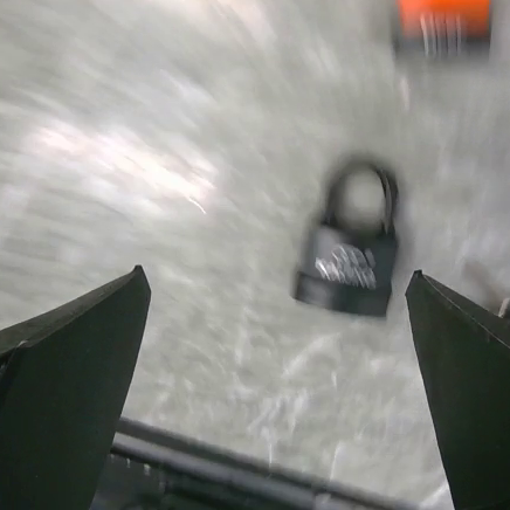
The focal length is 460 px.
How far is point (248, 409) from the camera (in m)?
0.33
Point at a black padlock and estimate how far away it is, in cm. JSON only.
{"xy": [346, 267], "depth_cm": 25.6}
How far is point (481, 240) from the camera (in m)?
0.27
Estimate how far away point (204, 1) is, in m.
0.25
